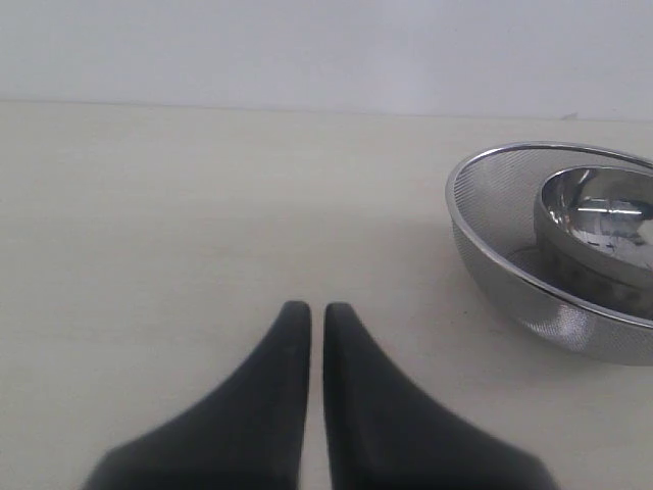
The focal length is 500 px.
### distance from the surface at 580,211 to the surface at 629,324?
13.2 centimeters.

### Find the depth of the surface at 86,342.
32.0 centimeters.

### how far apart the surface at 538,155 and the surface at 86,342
35.8 centimeters.

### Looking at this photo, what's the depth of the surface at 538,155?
40.7 centimeters.

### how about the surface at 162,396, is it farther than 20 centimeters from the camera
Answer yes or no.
Yes.

